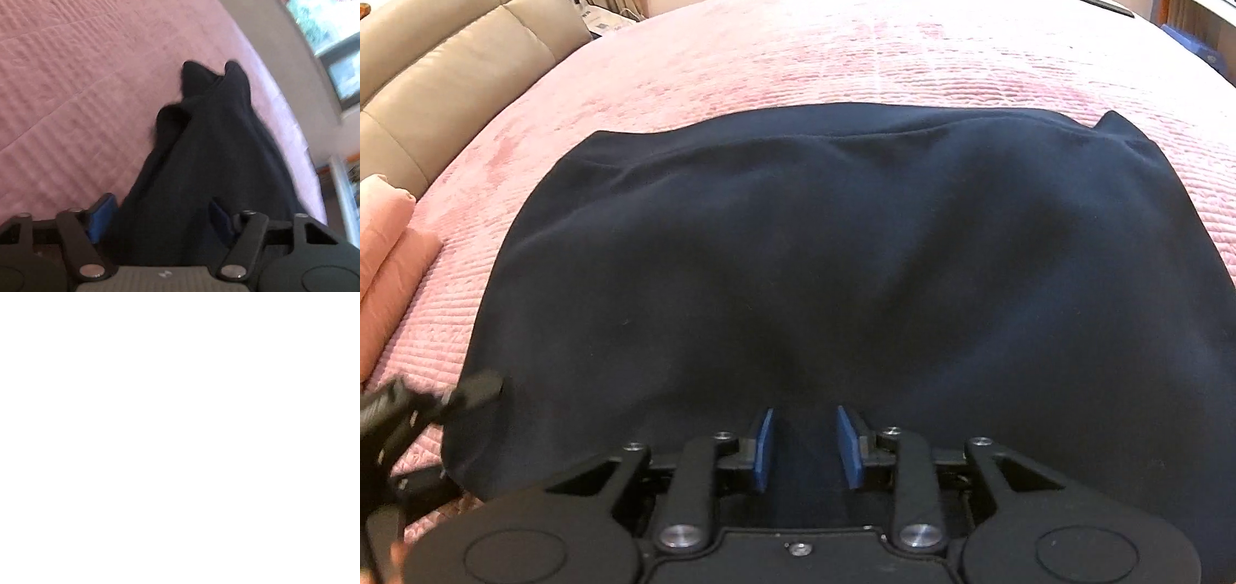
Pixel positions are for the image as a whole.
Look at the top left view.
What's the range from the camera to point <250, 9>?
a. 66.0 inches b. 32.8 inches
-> a
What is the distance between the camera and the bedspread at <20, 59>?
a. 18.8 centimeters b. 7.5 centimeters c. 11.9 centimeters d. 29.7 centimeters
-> c
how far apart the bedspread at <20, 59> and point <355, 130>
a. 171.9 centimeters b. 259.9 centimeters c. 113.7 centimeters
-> b
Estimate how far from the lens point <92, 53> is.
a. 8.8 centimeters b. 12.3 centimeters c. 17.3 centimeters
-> c
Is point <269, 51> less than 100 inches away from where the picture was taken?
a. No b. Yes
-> b
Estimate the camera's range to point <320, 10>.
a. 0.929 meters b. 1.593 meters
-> b
